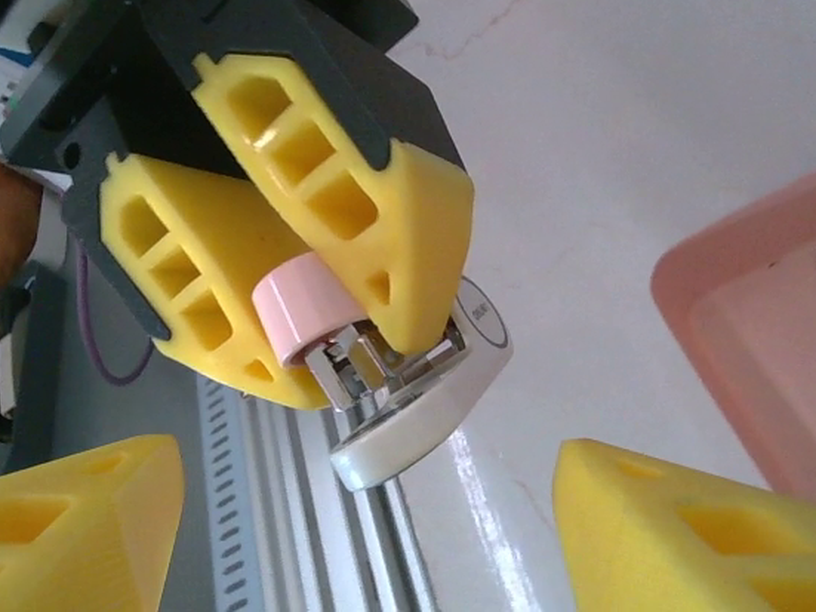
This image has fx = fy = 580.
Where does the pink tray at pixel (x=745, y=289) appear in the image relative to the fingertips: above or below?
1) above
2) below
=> 1)
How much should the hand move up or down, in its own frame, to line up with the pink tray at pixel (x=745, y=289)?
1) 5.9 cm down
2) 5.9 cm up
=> 1)
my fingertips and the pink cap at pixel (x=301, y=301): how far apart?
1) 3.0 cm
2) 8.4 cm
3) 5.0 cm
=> 1)
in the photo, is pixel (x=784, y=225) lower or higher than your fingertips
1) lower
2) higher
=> 2)
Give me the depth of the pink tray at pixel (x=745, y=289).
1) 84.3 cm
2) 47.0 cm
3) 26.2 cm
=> 3)
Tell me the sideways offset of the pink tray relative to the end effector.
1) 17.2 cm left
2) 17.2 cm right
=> 2)
